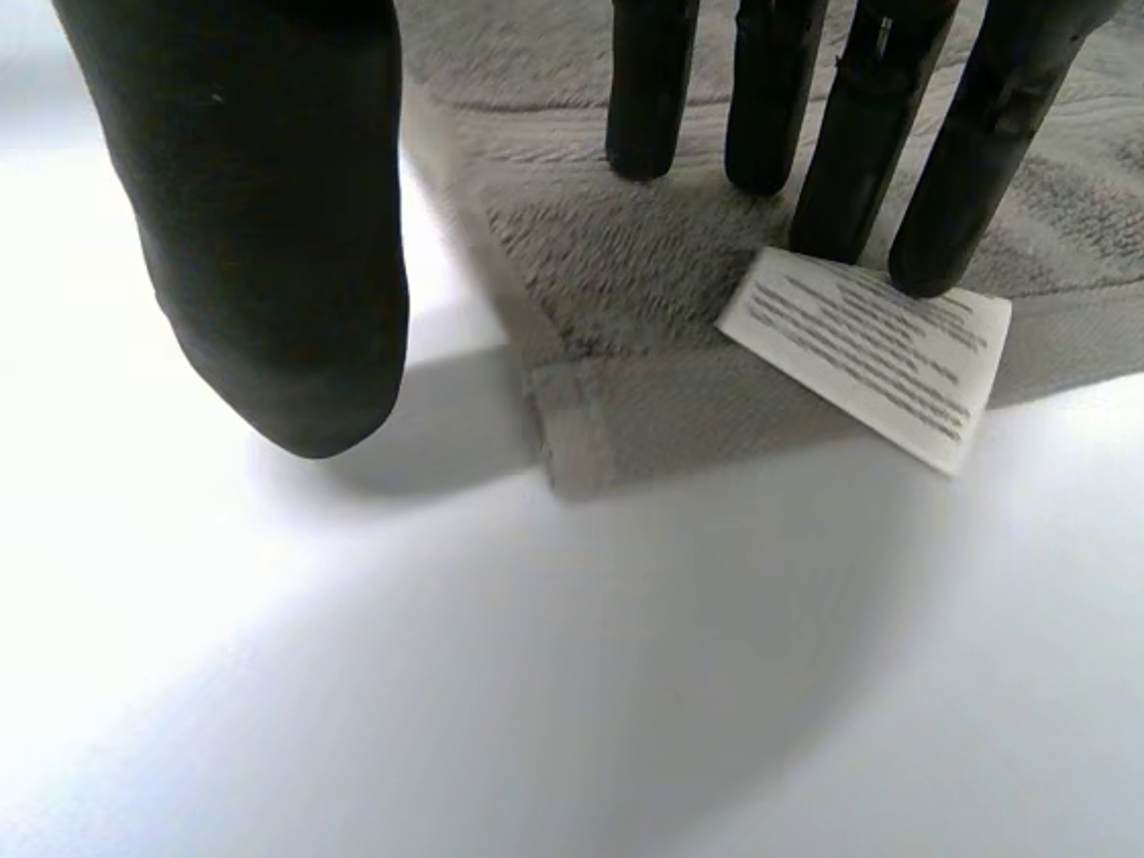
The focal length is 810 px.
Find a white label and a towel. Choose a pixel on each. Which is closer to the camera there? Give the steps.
White label: at (867, 353), depth ≈ 14.9 cm
Towel: at (1142, 194), depth ≈ 20.8 cm
Comparison: 14.9 < 20.8
Closer: white label
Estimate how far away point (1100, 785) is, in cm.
10.6
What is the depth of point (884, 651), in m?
0.11
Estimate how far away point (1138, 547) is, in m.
0.13
